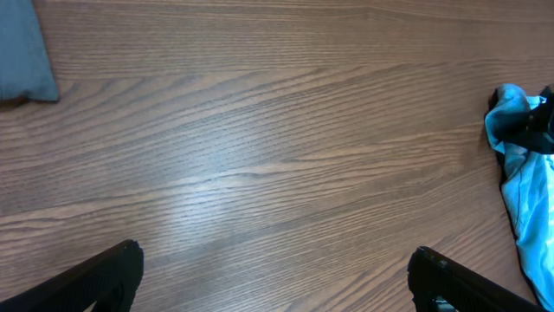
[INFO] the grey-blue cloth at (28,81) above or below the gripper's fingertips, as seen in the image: above
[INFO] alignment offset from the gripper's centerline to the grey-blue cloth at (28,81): left by 8.6 in, up by 0.9 in
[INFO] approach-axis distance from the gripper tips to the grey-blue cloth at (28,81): 6.9 in
